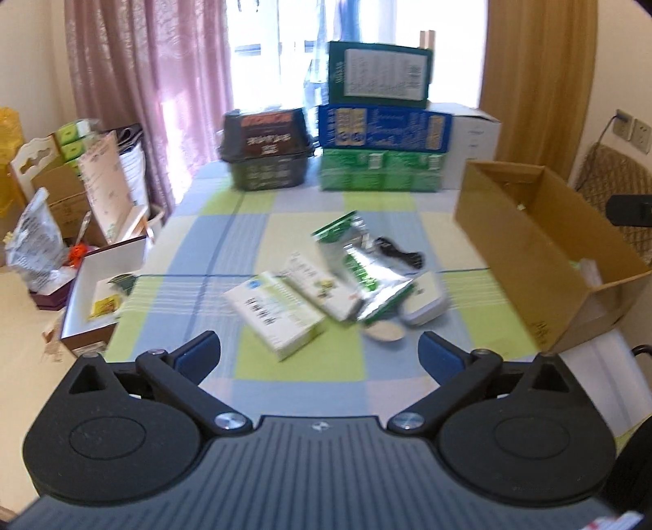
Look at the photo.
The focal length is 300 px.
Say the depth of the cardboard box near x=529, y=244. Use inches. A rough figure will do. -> Estimated at 13 in.
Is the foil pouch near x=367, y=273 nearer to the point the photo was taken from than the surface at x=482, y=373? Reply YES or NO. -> NO
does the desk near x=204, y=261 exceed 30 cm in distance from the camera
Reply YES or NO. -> YES
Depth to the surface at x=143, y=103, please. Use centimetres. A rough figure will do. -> Its depth is about 123 cm.
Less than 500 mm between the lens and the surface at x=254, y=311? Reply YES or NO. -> YES
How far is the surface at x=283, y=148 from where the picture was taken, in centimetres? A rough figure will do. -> About 57 cm.
